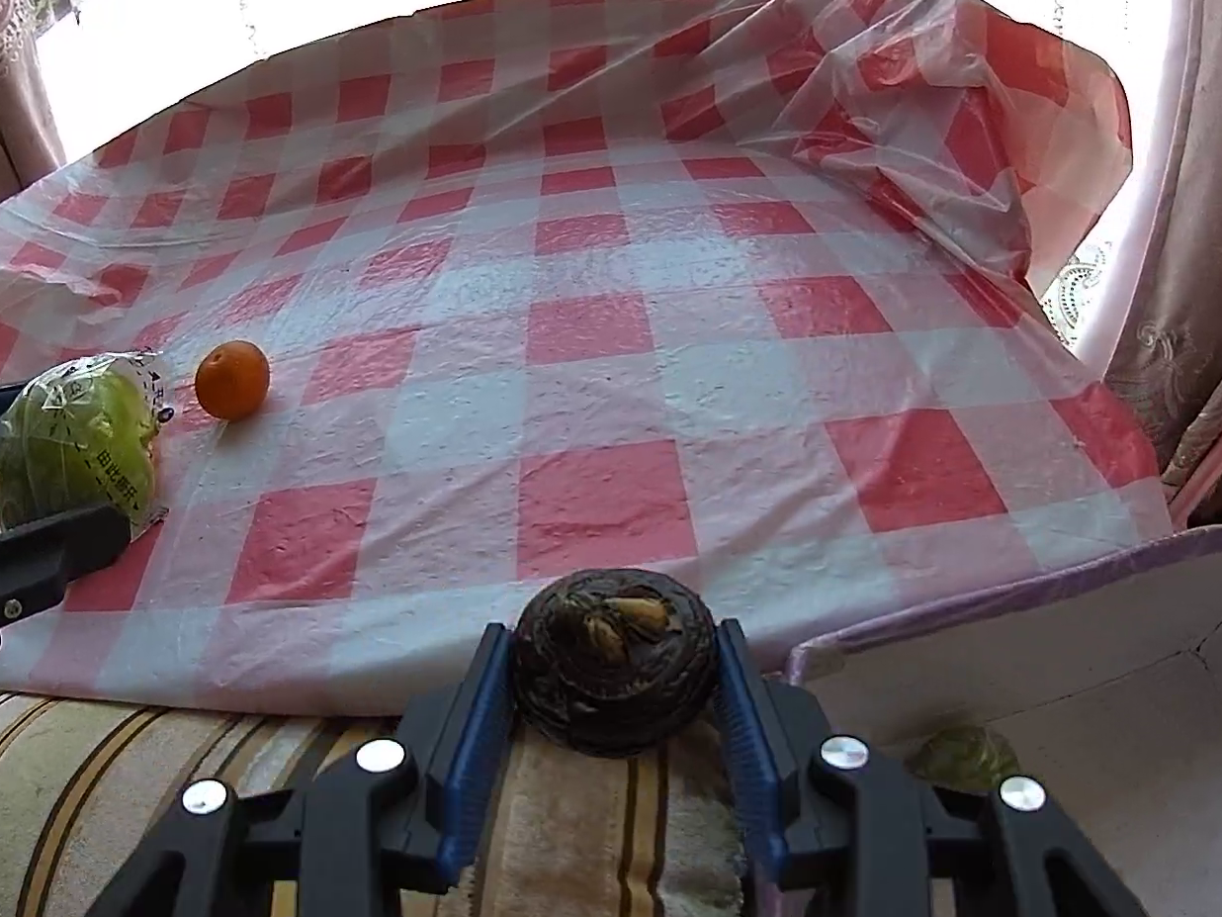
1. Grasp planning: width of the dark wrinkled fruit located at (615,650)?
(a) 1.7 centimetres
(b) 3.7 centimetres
(b) 3.7 centimetres
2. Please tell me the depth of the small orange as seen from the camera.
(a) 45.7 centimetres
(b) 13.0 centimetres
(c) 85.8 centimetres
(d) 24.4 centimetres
(d) 24.4 centimetres
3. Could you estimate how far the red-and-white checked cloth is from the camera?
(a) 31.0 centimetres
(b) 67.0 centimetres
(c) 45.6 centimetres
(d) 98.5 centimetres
(a) 31.0 centimetres
